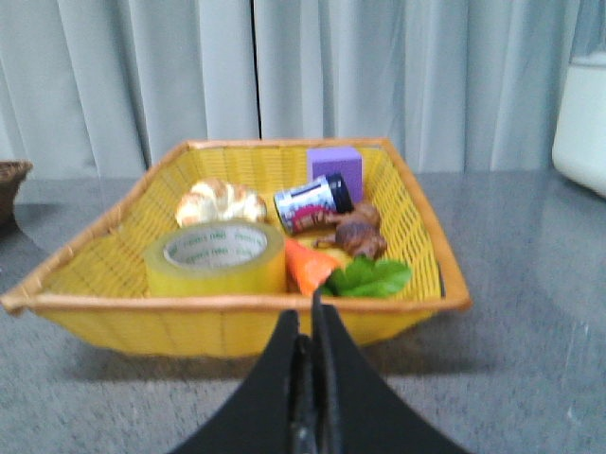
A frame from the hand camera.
Input: If the rule is 'grab the purple block located at (331, 160) unless it is closer to the camera than the orange carrot located at (310, 267)', should the purple block located at (331, 160) be grabbed?
Output: yes
Input: To hold on to the part of the yellow basket located at (89, 288) with a single half-width crop, which side should I cut away, left or right?
Output: right
Input: Of the statements the purple block located at (331, 160) is nearer or the orange carrot located at (310, 267) is nearer, regarding closeness to the lens, which one is an error?
Output: the purple block is nearer
Input: If the camera rolled a full turn around its lens axis, which side of the image would the yellow basket located at (89, 288) be on, left or right?
Output: left
